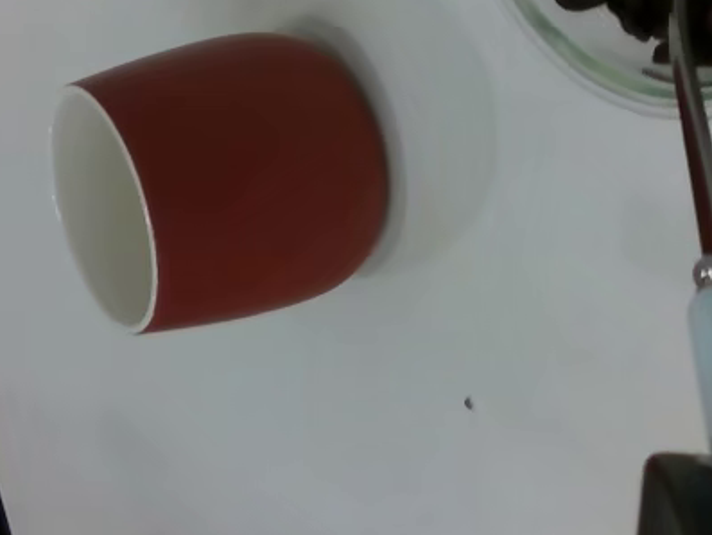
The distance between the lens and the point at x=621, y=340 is 29.4 cm.
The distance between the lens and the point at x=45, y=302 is 69.0 cm.
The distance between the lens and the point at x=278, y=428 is 47.2 cm.
